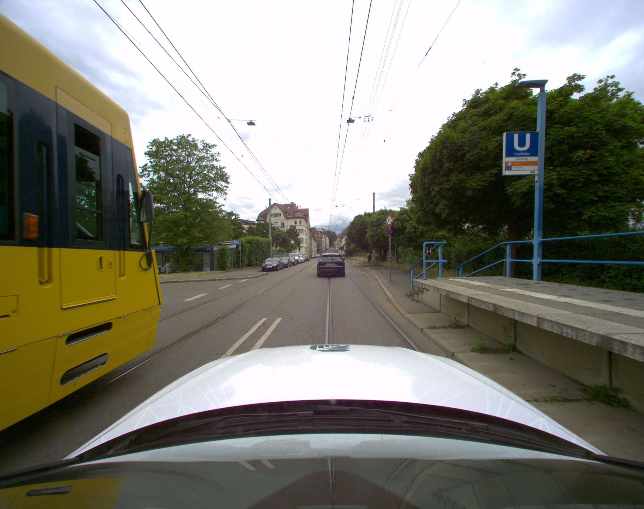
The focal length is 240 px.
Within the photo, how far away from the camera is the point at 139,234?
2.98m

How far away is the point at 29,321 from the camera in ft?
5.90

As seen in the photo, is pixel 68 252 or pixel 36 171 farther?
pixel 68 252

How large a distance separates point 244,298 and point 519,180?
9.47 m

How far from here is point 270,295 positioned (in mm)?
9418

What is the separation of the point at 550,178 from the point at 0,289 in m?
9.59

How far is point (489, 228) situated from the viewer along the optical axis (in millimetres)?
10613

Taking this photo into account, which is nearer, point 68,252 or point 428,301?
point 68,252

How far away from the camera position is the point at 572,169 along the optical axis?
6332 mm

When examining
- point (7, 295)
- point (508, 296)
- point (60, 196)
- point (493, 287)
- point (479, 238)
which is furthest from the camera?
point (479, 238)

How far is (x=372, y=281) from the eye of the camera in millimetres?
13796

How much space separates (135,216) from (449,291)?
475 centimetres

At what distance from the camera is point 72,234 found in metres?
2.11

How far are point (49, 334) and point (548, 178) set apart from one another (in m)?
9.40

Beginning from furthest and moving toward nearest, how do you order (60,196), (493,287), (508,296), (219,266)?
(219,266), (493,287), (508,296), (60,196)

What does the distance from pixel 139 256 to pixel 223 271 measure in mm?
20244

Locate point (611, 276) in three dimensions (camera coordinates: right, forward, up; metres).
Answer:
(7.62, 6.45, -0.62)

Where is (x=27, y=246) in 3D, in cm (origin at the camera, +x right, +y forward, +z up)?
(-224, 181, 5)

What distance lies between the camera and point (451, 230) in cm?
1206

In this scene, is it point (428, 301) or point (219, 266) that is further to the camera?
point (219, 266)

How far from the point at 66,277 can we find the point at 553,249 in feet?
38.5

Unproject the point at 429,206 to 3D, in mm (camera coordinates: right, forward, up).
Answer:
(4243, 9884, 1879)

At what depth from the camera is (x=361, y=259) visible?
2015 inches
